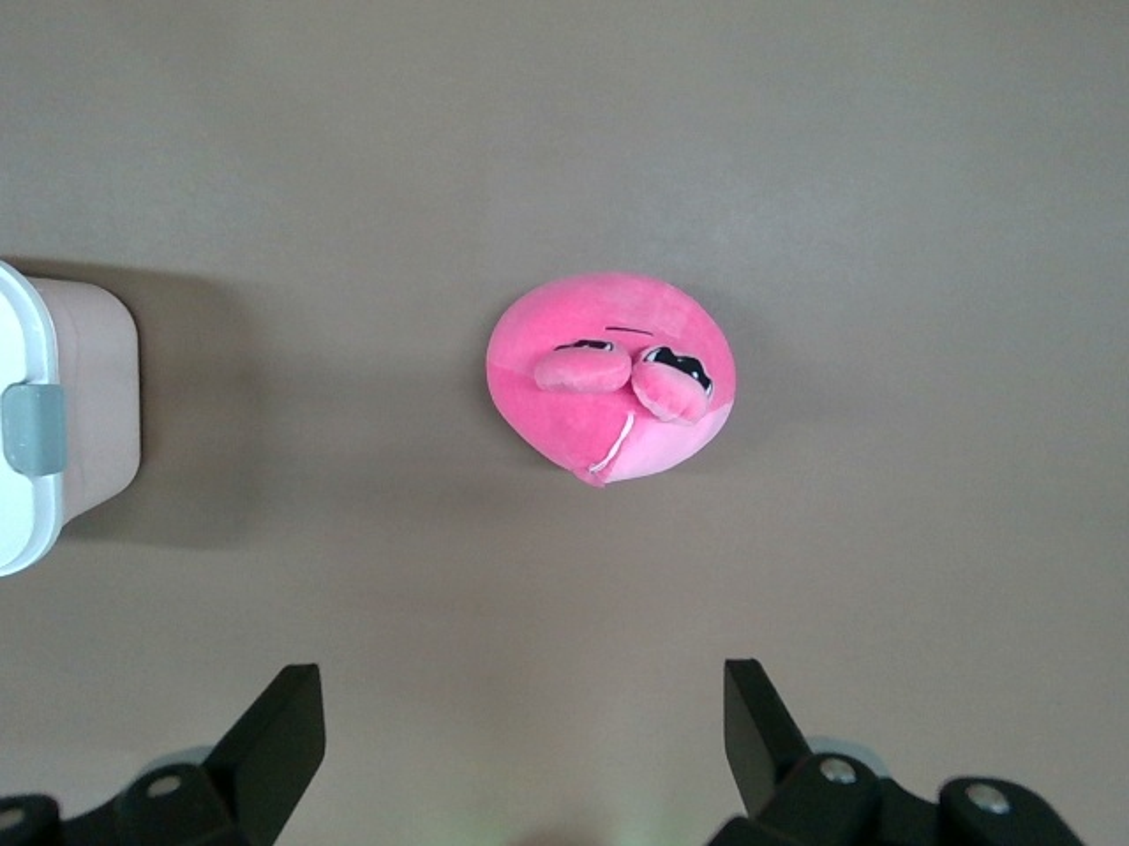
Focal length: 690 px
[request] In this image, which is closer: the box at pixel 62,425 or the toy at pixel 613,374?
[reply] The toy
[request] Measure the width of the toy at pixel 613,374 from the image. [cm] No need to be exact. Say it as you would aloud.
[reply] Seventeen centimetres
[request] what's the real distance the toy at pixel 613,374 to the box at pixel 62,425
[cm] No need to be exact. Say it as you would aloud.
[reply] Forty centimetres
